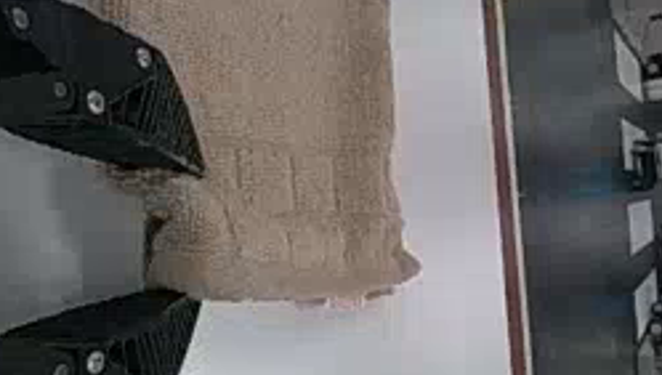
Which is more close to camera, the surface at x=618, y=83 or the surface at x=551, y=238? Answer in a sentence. Of the two, the surface at x=618, y=83 and the surface at x=551, y=238, the one nearest the camera is the surface at x=551, y=238.
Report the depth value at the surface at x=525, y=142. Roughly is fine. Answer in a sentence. The depth of the surface at x=525, y=142 is 3.2 m.
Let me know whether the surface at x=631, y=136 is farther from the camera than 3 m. yes
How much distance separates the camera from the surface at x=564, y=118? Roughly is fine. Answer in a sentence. The surface at x=564, y=118 is at a depth of 4.0 m.
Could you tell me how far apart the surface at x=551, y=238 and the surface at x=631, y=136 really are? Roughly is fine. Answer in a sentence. The surface at x=551, y=238 and the surface at x=631, y=136 sit about 3.7 m from each other.
